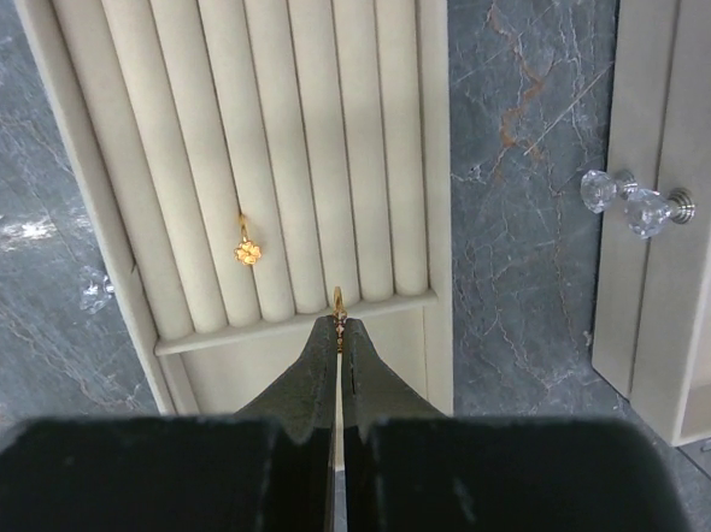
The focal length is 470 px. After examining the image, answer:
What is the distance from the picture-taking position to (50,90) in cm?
15.0

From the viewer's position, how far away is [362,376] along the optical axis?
0.098 m

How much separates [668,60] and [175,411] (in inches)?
9.72

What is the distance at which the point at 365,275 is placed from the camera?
210 mm

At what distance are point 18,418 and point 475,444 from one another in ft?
0.855

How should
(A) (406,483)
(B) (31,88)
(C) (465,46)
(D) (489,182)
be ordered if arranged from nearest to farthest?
1. (A) (406,483)
2. (B) (31,88)
3. (C) (465,46)
4. (D) (489,182)

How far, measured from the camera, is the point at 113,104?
163mm

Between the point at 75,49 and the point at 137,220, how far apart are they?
6.1 cm

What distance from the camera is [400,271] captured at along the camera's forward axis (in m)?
0.212

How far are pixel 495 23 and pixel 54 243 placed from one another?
20.3 centimetres

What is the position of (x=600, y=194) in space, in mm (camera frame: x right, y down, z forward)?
(107, -31, 206)

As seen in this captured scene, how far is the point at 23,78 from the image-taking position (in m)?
0.166

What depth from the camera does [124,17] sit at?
0.153 metres

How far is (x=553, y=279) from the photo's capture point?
0.818 ft

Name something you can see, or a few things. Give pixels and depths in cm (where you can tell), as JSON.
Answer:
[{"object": "beige slotted tray", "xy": [434, 154], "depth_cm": 18.8}, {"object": "small gold ring", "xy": [339, 300]}]

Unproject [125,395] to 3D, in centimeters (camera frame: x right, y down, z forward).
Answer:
(-11.2, 6.3, 22.8)

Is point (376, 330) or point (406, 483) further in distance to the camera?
point (376, 330)
